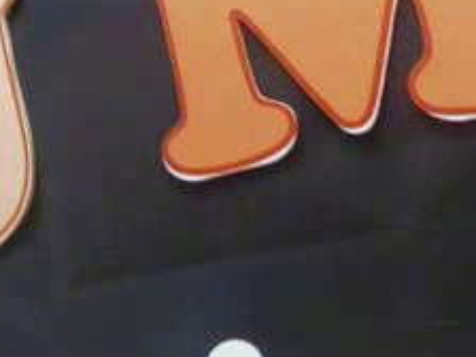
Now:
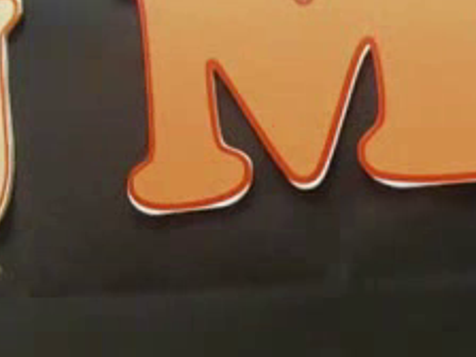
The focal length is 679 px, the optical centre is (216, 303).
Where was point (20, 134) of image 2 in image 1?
[34, 116]
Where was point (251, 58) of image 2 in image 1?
[278, 4]
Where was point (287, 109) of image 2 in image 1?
[325, 52]
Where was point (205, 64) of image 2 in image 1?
[228, 16]
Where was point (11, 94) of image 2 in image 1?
[19, 76]
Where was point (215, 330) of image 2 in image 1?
[280, 295]
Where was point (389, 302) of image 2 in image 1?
[464, 245]
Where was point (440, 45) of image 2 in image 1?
out of view
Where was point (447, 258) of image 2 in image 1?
out of view
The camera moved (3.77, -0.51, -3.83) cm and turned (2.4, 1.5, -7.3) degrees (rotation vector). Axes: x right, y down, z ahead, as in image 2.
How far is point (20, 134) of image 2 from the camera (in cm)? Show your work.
In image 1: (34, 116)
Lens distortion: too large to triangulate
Estimated depth: about 66.9 cm
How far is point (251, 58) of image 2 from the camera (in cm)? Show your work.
In image 1: (278, 4)
Lens distortion: too large to triangulate
Estimated depth: about 54.0 cm
